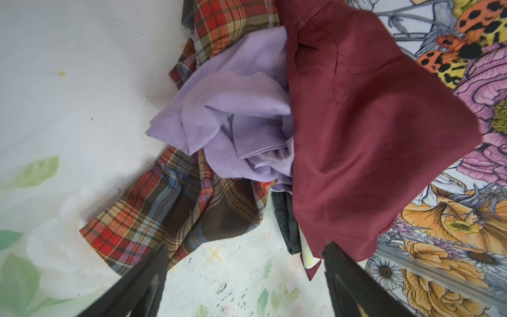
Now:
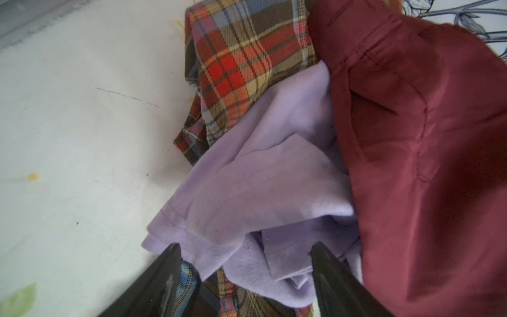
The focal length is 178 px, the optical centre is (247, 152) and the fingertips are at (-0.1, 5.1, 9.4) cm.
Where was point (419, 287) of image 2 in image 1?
[329, 164]
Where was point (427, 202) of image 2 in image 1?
[340, 117]
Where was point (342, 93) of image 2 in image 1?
[293, 44]
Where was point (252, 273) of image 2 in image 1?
[224, 155]
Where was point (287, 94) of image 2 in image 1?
[256, 39]
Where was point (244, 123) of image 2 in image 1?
[224, 54]
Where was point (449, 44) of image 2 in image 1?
[360, 20]
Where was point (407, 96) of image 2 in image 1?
[328, 42]
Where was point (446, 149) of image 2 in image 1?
[354, 86]
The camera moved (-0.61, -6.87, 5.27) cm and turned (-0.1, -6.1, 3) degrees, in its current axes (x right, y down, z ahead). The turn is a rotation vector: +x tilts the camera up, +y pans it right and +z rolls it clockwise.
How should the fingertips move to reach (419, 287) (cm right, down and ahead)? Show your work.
In image 1: (329, 164)
Lens distortion: small
With the camera's turn undone = (329, 164) rotated by (0.1, 6.1, -3) degrees = (354, 159)
Shift in y = 159 - 287 = -128 px
Pixels from centre = 159 - 152 = 7 px
Depth = (focal length × move down - pixels from centre × move ahead) / shift = (178 × (-6.87) - 7 × 5.27) / (-128) = (-1222.86 - 36.89) / (-128) = -1259.75 / (-128) = 9.8 cm
Right of the camera ≈ 9.5 cm
Down from the camera ≈ 7.0 cm
From the fingertips = (right, down, depth) - fingertips = (9.5, 7.0, 9.8) - (-0.1, 5.1, 9.4) = (9.6, 1.9, 0.4) cm
Between the fingers? no
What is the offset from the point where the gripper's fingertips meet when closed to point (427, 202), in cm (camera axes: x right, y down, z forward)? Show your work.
In image 1: (340, 117)
Lens distortion: small
With the camera's turn undone = (340, 117) rotated by (0.1, 6.1, -3) degrees = (364, 109)
Shift in y = 109 - 202 = -93 px
Pixels from centre = 109 - 152 = -43 px
Depth = (focal length × move down - pixels from centre × move ahead) / shift = (178 × (-6.87) - (-43) × 5.27) / (-93) = (-1222.86 - (-226.61)) / (-93) = -996.25 / (-93) = 10.7 cm
Right of the camera ≈ 10.9 cm
Down from the camera ≈ 2.8 cm
From the fingertips = (right, down, depth) - fingertips = (10.9, 2.8, 10.7) - (-0.1, 5.1, 9.4) = (11.0, -2.3, 1.3) cm
Between the fingers? no
